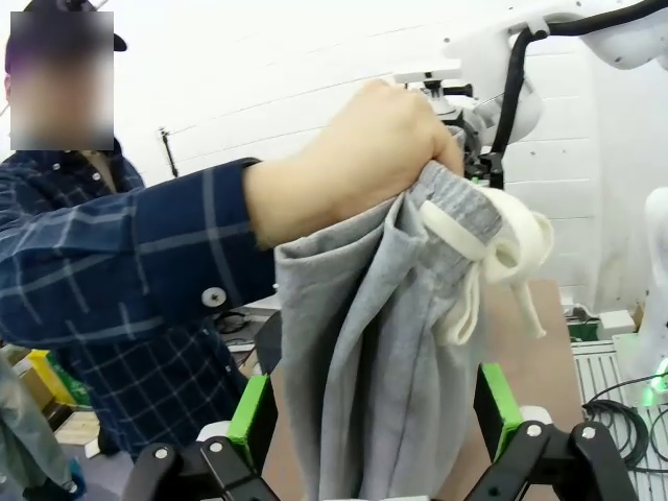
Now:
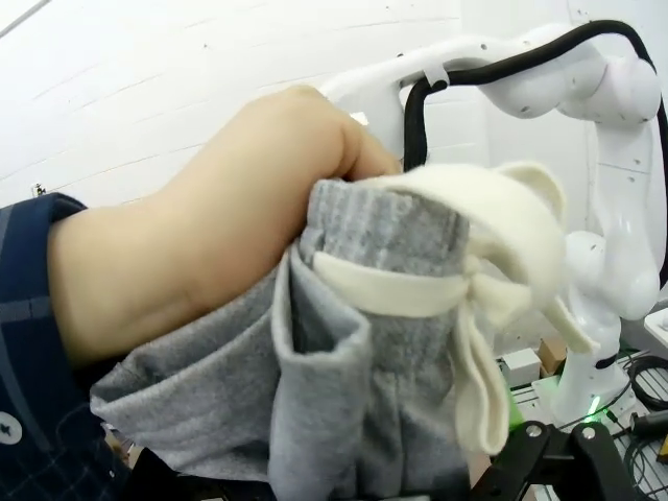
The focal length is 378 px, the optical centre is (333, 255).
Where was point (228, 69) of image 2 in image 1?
[343, 18]
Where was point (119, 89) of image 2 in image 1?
[238, 39]
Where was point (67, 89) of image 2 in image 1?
[186, 40]
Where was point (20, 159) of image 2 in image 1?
[143, 105]
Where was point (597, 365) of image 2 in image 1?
[666, 325]
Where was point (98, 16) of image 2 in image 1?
out of view
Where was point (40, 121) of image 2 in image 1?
[161, 71]
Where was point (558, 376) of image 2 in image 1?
[637, 333]
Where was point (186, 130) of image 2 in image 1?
[306, 76]
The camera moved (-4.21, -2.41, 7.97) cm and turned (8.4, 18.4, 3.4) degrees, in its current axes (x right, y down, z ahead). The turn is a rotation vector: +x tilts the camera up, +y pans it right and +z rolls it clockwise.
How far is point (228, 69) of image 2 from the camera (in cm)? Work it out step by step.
In image 1: (343, 18)
Lens distortion: too large to triangulate
Depth by eye ≈ 144.8 cm
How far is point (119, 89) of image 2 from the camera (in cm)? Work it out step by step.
In image 1: (238, 39)
Lens distortion: too large to triangulate
Depth by eye ≈ 145.7 cm
